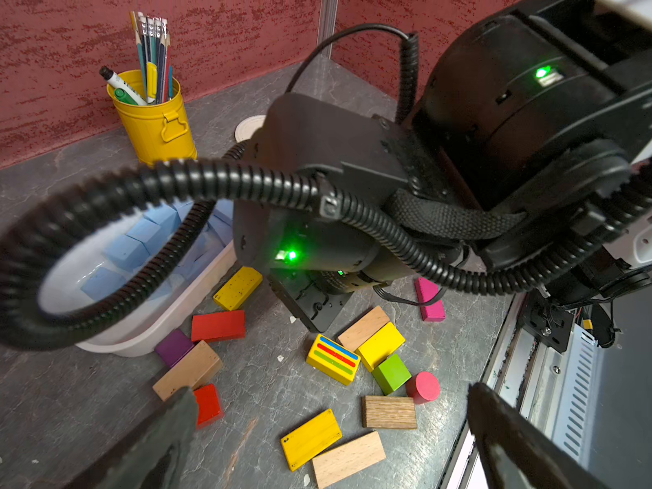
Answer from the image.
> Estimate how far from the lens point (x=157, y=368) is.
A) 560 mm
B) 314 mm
B) 314 mm
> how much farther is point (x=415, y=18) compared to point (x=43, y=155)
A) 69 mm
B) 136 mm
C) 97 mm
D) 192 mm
D) 192 mm
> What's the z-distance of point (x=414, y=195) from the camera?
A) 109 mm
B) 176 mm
A) 109 mm
